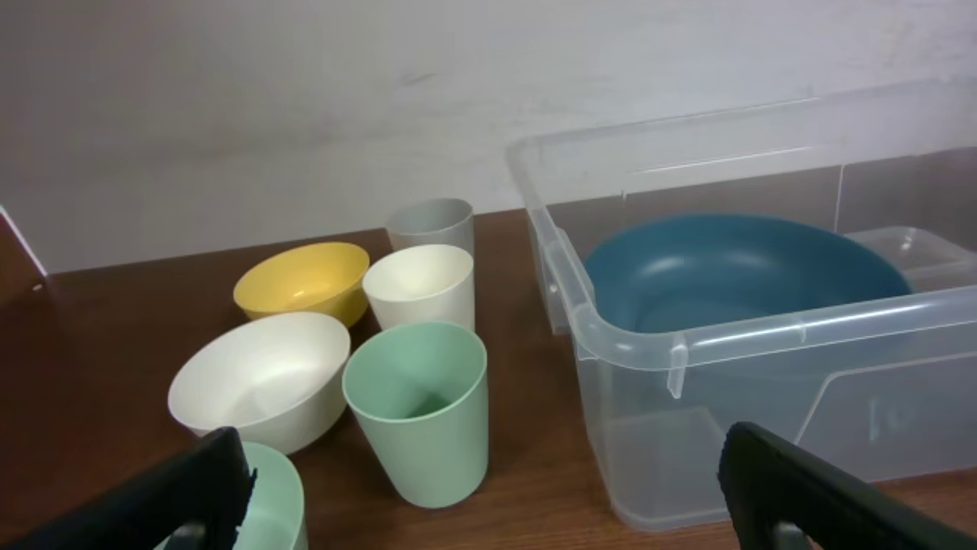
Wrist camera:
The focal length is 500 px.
Operator: What forward distance along the tool axis separates the fingertips from the blue bowl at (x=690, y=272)? Report lengths in m. Roughly is fine.
Robot: 0.30 metres from the fingertips.
Operator: does the container at (x=849, y=375) fall within 0.3 metres of gripper tips
(Y/N)
Robot: Y.
Operator: Hey, is the green cup within 0.1 metres of your fingertips right now? (Y/N)
Robot: N.
